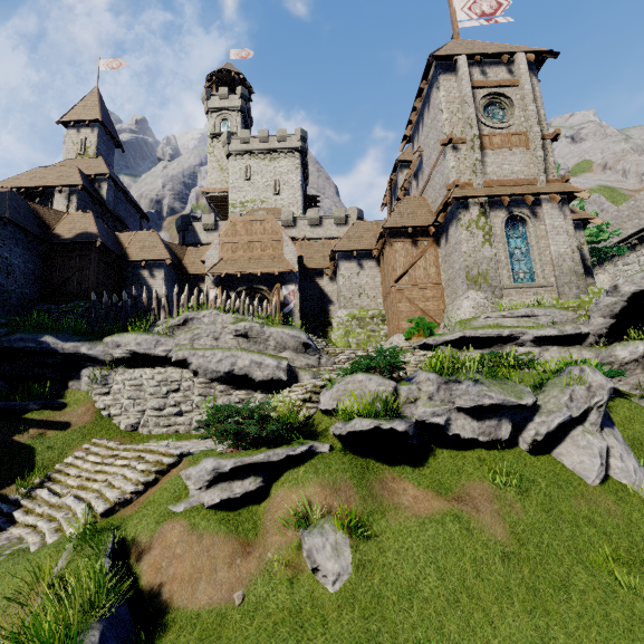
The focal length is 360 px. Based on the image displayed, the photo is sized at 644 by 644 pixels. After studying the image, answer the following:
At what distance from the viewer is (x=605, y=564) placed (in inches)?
257

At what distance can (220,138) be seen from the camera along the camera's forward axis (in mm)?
53249

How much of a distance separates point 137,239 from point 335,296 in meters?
15.2

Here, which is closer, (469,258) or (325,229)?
(469,258)

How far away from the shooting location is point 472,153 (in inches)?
776

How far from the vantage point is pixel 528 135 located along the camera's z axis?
66.5ft

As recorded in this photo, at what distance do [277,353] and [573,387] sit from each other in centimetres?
1075

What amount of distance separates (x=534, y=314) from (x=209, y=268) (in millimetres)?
19513

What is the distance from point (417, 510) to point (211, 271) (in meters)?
20.1

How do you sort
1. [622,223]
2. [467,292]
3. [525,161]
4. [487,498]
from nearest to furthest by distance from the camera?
1. [487,498]
2. [467,292]
3. [525,161]
4. [622,223]

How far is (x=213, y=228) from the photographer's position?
4089cm

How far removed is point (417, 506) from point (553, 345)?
11.3 m

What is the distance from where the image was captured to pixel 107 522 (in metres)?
7.80

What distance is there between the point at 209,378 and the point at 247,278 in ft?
37.4

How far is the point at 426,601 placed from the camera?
620 centimetres

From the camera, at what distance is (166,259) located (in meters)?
24.3

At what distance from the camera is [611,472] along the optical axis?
866cm

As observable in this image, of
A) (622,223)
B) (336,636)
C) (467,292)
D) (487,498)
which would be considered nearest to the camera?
(336,636)

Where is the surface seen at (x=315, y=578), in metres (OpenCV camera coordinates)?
(-0.14, 4.82, 6.58)

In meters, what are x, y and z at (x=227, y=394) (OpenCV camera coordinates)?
(-3.99, 3.05, 14.77)

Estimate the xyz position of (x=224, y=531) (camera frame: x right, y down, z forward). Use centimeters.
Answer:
(-204, 439, 732)

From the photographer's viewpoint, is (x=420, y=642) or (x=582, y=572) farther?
(x=582, y=572)
